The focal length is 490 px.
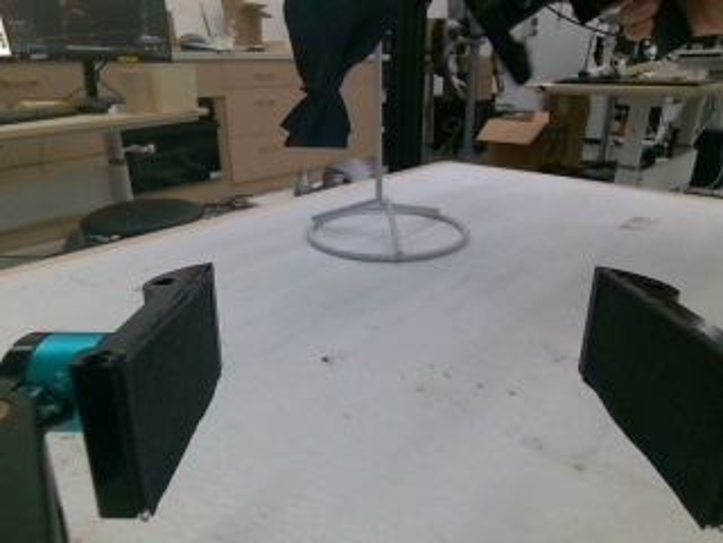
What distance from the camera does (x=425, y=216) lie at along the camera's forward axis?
468 mm

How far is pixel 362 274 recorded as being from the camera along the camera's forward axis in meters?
0.342

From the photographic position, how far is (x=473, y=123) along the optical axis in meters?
3.528

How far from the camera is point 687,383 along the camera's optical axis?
72 millimetres

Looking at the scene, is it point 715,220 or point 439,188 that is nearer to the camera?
point 715,220

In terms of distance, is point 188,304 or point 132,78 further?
point 132,78

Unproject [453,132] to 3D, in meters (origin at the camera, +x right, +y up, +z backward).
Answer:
(0.677, 1.031, -3.647)

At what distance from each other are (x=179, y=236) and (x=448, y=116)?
3478mm

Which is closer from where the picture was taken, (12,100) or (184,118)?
(184,118)

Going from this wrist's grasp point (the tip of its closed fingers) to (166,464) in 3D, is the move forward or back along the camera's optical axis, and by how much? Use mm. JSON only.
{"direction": "back", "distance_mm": 37}

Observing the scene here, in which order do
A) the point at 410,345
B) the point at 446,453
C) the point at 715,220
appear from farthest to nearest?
the point at 715,220
the point at 410,345
the point at 446,453

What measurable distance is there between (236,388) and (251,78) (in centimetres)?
290.3

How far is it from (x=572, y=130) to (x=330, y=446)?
2487mm

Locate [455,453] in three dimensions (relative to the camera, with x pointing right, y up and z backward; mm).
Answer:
(35, -69, -185)

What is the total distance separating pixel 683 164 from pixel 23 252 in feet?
10.024

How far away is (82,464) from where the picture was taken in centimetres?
17.9

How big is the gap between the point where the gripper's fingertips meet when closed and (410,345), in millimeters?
149

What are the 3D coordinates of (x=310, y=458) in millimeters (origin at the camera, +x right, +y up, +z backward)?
(-19, -70, -183)

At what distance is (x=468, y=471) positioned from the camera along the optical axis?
17.8 centimetres

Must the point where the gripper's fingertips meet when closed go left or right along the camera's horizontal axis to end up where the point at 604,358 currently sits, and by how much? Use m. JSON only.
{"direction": "right", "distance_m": 0.039}

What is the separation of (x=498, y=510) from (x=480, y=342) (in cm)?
10.7

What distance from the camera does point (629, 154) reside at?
187.2cm

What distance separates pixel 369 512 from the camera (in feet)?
0.528

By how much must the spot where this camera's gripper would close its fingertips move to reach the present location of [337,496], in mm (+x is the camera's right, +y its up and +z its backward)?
(-16, -69, -53)

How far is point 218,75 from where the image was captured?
2.682 m

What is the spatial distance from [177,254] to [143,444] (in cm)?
33.1

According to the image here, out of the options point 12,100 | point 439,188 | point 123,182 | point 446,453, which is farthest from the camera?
point 12,100
